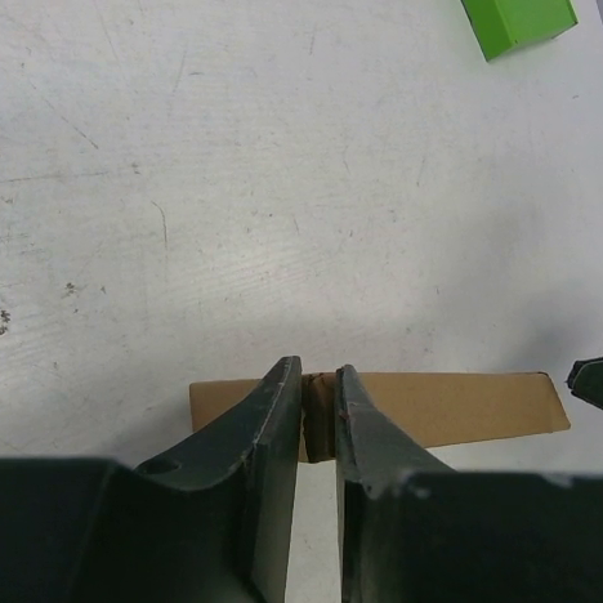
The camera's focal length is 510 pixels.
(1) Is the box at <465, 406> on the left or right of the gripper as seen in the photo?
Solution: Right
